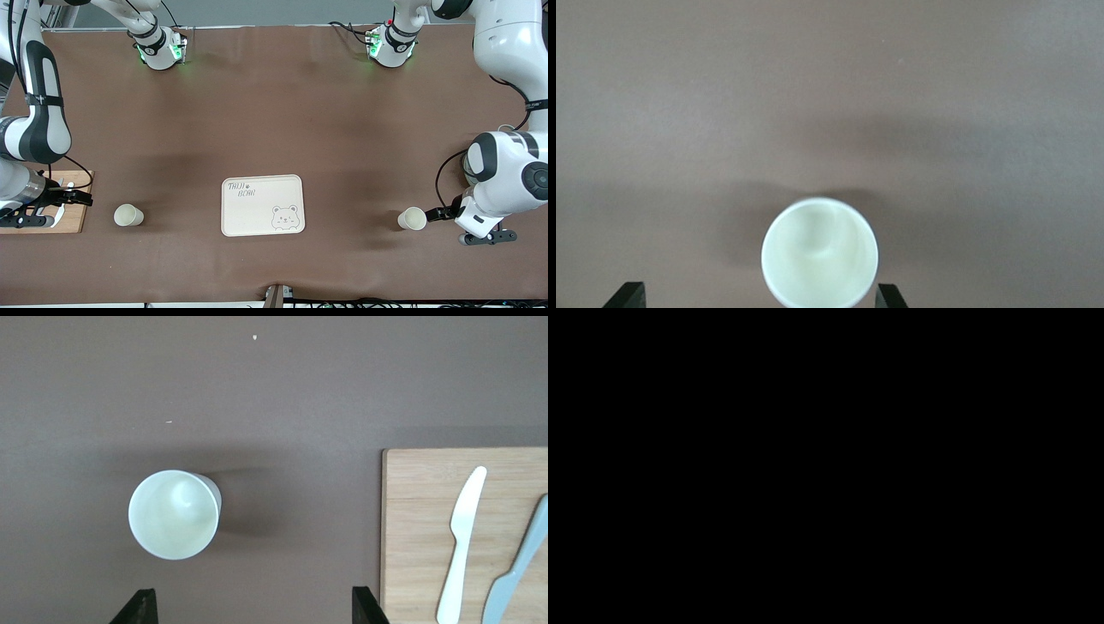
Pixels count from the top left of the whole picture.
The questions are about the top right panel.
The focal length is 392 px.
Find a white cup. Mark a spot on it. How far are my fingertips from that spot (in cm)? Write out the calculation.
Where the fingertips would meet: pixel (760, 305), depth: about 16.4 cm
White cup: pixel (819, 257), depth: about 33.7 cm
Ahead = object depth - fingertip depth = 33.7 - 16.4 = 17.3 cm
Right of the fingertips: about 4.0 cm
Down from the fingertips: about 2.4 cm
Distance = sqrt(ahead^2 + right^2 + down^2) = sqrt(17.3^2 + 4.0^2 + 2.4^2) = 17.9 cm
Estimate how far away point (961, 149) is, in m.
0.33
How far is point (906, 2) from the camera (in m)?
0.32
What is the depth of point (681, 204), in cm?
34.1
